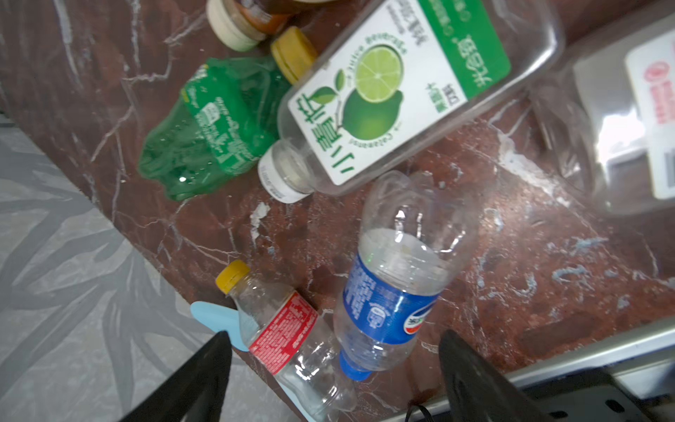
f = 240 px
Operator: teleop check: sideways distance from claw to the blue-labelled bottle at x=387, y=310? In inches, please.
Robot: right 1.2 inches
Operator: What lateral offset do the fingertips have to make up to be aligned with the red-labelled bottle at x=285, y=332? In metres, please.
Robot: left 0.041 metres
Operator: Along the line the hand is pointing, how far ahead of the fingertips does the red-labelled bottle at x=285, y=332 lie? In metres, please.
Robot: around 0.073 metres
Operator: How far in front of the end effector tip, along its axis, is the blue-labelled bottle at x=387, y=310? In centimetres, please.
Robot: around 3.4 centimetres
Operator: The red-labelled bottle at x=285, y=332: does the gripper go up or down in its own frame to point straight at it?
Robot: down
